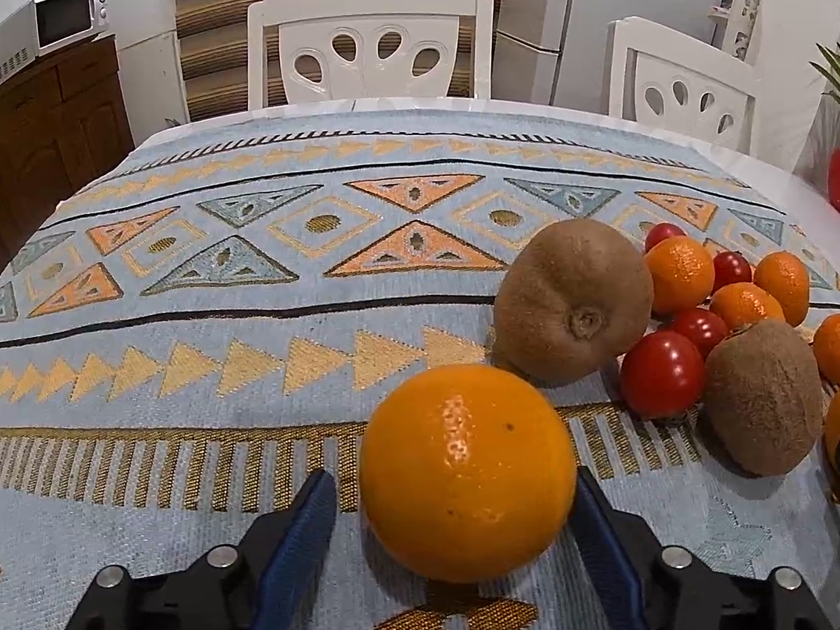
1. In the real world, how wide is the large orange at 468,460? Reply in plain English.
The large orange at 468,460: about 5.0 centimeters.
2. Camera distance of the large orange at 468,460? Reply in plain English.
It's 8.3 centimeters away.
